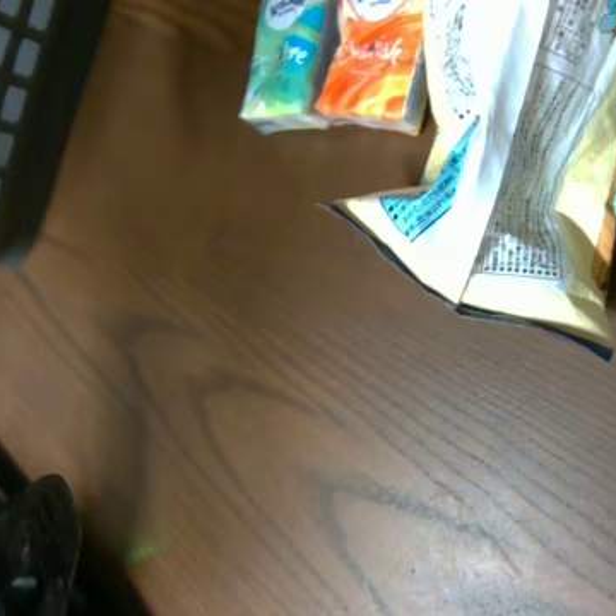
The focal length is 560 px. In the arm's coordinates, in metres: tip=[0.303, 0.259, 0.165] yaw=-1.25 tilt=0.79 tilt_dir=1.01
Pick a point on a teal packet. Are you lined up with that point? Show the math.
Teal packet: pixel (296, 28)
Going straight down, the gripper lands at: (562, 440)
Error right in the picture ≈ -0.113 m
Error up in the picture ≈ 0.210 m
Picture right, in the arm's axes = (cos(yaw), sin(yaw)) = (cos(-1.25), sin(-1.25)) = (0.315, -0.949)
Picture up, in the arm's axes = (-sin(yaw), cos(yaw)) = (0.949, 0.315)
Move = error right × picture right + error up × picture up = -0.113 × (0.315, -0.949) + 0.210 × (0.949, 0.315) = (0.164, 0.173) m
Goal = tip + move = (0.303, 0.259) + (0.164, 0.173) = (0.467, 0.432) m
Length of the move = √(0.164² + 0.173²) = 0.238 m
Lined up (within 0.02 m)? 0.238 ≥ 0.02, so no
